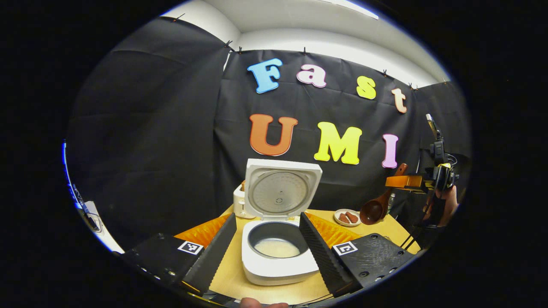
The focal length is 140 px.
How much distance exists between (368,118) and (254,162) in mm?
883

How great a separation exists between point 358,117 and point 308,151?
1.511 ft

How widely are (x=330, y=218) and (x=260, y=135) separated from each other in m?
0.737

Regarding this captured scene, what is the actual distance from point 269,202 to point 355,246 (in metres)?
0.390

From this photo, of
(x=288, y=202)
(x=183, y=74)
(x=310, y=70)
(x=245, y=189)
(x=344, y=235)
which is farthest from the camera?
(x=310, y=70)

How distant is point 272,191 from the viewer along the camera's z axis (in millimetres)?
411

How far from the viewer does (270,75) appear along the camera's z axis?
0.837m

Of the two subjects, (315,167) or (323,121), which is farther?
(323,121)

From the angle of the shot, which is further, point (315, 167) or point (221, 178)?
point (221, 178)

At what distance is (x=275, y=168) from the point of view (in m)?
0.376

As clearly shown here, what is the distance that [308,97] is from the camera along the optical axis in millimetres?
839

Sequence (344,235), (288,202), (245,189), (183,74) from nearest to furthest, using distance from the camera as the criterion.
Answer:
(344,235)
(245,189)
(288,202)
(183,74)

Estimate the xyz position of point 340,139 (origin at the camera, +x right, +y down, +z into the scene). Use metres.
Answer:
(0.449, -0.126, 0.836)

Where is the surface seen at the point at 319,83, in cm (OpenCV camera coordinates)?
(32.6, -58.9, 80.5)

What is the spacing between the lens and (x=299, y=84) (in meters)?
0.830

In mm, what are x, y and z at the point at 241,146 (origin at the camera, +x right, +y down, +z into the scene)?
(-212, -74, 899)

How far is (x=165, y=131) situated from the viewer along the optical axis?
53.9 cm

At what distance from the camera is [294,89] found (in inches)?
33.10

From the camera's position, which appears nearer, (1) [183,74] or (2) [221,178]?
(1) [183,74]

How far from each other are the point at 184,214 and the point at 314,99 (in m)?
1.246

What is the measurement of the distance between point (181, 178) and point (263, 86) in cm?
87.6

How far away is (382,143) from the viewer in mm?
737

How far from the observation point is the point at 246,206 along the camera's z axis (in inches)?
16.43
